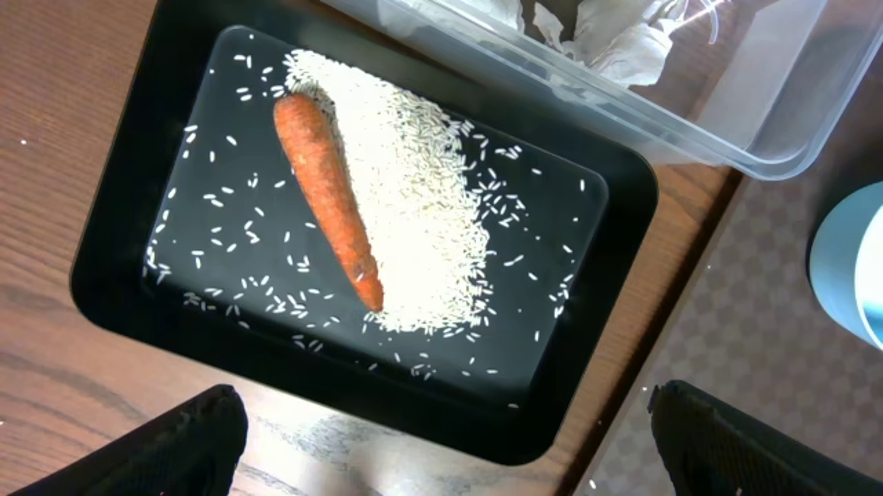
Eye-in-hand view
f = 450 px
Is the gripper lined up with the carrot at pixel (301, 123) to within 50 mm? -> Nope.
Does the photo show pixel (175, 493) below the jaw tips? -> Yep.
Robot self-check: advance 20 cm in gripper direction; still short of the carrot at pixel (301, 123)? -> Nope.
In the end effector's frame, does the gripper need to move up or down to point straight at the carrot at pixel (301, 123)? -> Up.
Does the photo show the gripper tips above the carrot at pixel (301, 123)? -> Nope.
